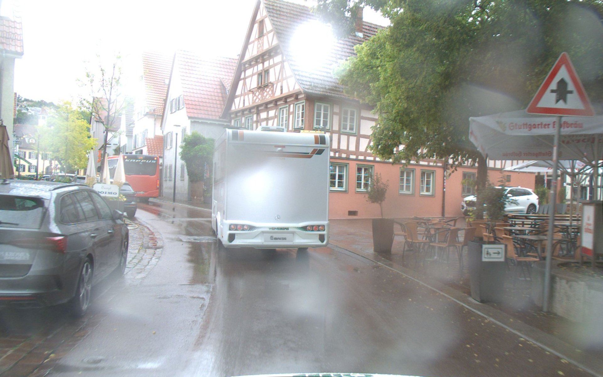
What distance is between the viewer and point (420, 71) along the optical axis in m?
11.2

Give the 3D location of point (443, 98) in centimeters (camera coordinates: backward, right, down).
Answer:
(-1245, 338, -204)

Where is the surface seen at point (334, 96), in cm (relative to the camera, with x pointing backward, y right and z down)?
(-2294, 126, -383)

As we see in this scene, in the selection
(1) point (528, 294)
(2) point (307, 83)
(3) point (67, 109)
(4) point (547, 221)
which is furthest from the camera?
(3) point (67, 109)

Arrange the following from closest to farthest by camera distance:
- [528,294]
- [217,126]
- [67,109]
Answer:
[528,294] < [67,109] < [217,126]

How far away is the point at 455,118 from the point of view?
13269mm

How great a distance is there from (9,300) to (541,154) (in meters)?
10.5

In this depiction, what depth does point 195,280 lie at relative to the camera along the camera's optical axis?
26.9ft

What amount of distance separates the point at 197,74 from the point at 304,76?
18584 mm

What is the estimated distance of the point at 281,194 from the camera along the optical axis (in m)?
10.3

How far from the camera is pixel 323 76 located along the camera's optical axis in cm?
2409

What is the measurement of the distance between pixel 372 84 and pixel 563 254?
7.62 metres

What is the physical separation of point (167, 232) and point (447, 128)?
894cm

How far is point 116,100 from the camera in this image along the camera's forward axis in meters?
18.0

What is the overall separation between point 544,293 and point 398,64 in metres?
6.36

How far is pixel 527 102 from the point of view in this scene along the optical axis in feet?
19.6

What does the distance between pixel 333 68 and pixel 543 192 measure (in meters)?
20.7

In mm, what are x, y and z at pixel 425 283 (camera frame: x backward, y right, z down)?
(-8159, 1921, 1500)

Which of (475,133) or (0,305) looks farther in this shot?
(475,133)

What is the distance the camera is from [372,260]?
34.6 feet

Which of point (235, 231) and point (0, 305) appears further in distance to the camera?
point (235, 231)

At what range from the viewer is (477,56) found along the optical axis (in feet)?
34.1

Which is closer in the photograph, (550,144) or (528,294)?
(528,294)
